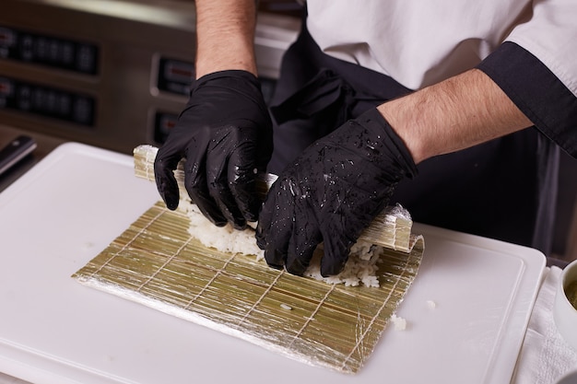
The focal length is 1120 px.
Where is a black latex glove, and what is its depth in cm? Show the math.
Location: (332, 193)
Endpoints: (269, 263), (391, 129)
Span in the image = √((391 − 269)² + (263 − 129)²) = 181 px
True span ≈ 16.0 cm
Distance from the camera = focal length × true span ÷ span in the image = 1120 × 16.0 ÷ 181 = 99.0 cm
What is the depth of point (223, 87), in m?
1.083
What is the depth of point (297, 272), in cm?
102.1
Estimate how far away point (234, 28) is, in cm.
115.2
